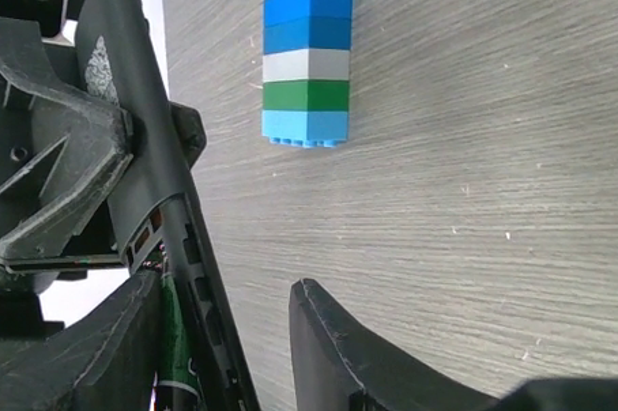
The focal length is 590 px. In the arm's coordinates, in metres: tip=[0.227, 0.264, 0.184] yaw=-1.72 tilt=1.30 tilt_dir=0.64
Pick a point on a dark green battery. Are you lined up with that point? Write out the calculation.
Dark green battery: at (179, 385)
Spot straight below the gripper: (223, 291)
Gap right in the picture: about 0.010 m (as if seen from straight overhead; perspective puts the point's pixel left of the landing spot)
Gap up in the picture: about -0.019 m
Picture right, in the arm's axes = (cos(yaw), sin(yaw)) = (cos(-1.72), sin(-1.72)) = (-0.149, -0.989)
Picture up, in the arm's axes = (-sin(yaw), cos(yaw)) = (0.989, -0.149)
Move = gap right * picture right + gap up * picture up = 0.010 * (-0.149, -0.989) + (-0.019) * (0.989, -0.149) = (-0.020, -0.007) m
Goal = tip + move = (0.227, 0.264) + (-0.020, -0.007) = (0.207, 0.257) m
Length of the move = sqrt((-0.020)^2 + (-0.007)^2) = 0.021 m
Lined up (within 0.02 m)? 0.021 >= 0.02, so no
